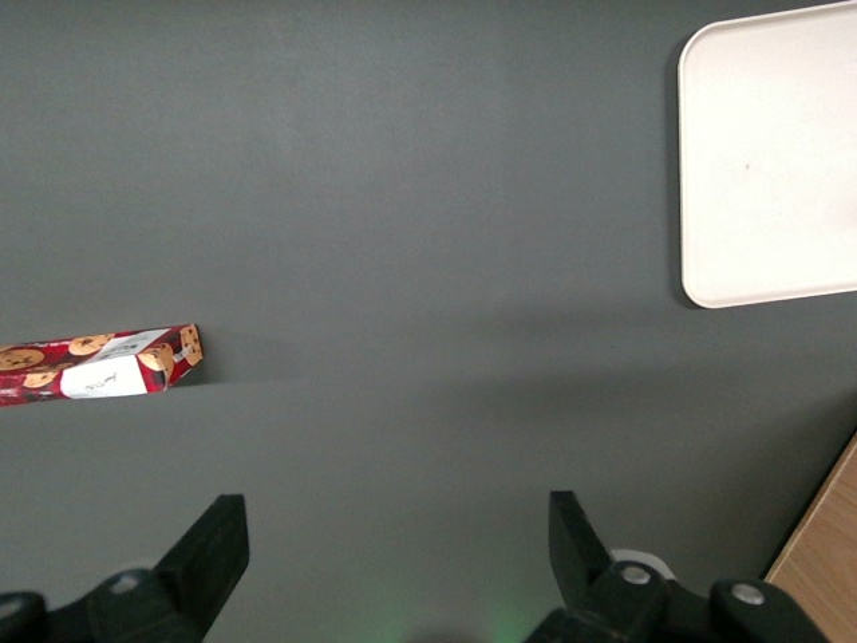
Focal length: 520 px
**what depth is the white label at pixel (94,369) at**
48.1 cm

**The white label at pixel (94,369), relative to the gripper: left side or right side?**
left

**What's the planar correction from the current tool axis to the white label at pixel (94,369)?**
30.1 cm left, 3.8 cm down

